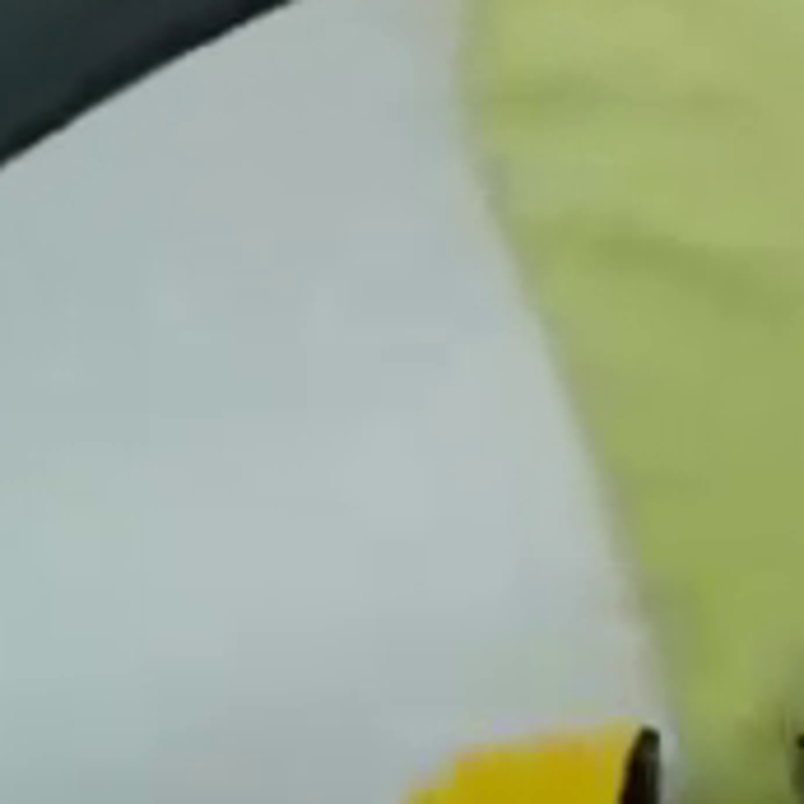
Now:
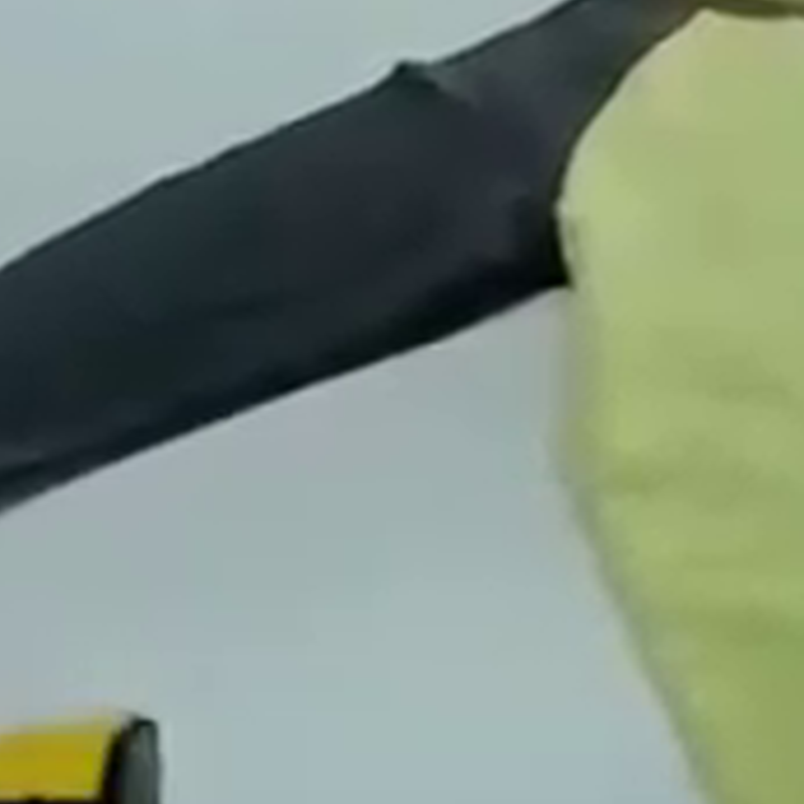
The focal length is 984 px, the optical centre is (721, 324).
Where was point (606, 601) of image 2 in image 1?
[496, 236]
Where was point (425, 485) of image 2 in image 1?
[314, 128]
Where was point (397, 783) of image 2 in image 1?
[264, 452]
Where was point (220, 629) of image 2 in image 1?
[102, 307]
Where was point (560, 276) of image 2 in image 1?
out of view
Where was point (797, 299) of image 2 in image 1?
out of view
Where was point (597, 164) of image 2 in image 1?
out of view
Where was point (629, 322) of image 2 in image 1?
out of view
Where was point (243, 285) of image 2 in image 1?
out of view
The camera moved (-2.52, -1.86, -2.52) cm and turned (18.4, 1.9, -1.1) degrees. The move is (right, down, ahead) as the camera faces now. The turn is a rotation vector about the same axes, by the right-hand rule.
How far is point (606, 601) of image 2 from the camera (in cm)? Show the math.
Match in image 1: (496, 236)
Lens distortion: too large to triangulate
Estimated depth ≈ 20.7 cm
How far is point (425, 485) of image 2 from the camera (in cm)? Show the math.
Match in image 1: (314, 128)
Lens distortion: too large to triangulate
Estimated depth ≈ 22.7 cm
